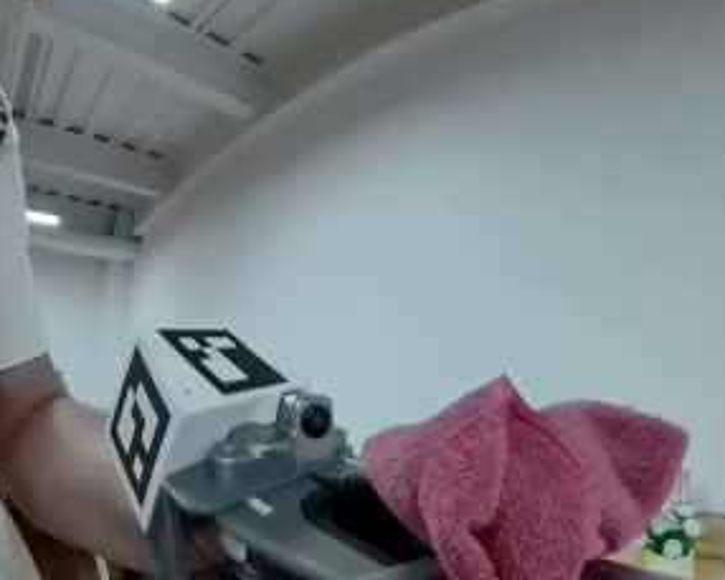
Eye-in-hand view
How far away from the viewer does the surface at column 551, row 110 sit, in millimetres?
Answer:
about 1129 mm
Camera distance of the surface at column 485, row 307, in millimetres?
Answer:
about 1156 mm
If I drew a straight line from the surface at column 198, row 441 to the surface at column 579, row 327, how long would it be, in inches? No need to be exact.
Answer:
about 40 in
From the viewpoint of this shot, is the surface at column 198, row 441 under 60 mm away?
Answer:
no
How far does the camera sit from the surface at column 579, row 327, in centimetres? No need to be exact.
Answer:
about 92 cm
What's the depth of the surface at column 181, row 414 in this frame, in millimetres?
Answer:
about 135 mm
